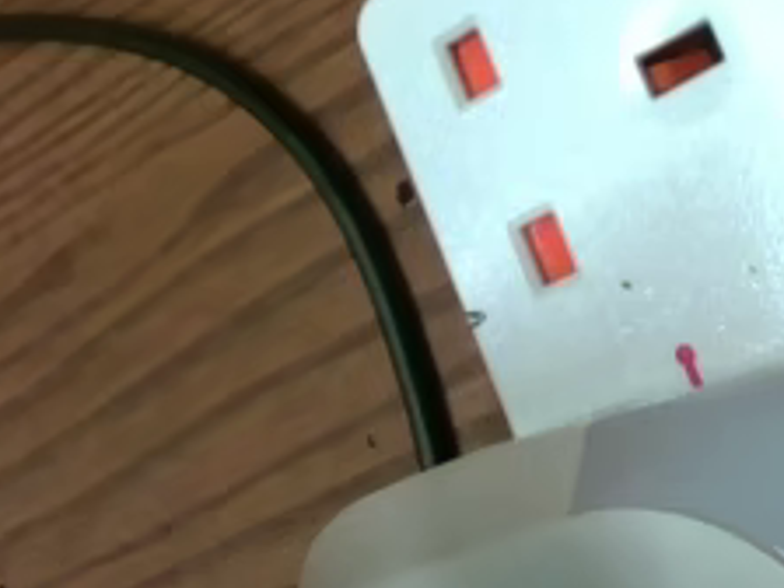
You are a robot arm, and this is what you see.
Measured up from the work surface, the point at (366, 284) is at 0.0cm.
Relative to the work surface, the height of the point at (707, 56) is 2.6cm.
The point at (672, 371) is 2.6cm above the work surface.
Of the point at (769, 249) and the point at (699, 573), the point at (769, 249) is lower.
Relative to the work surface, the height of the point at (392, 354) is 0.0cm.
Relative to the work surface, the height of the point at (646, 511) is 5.9cm.
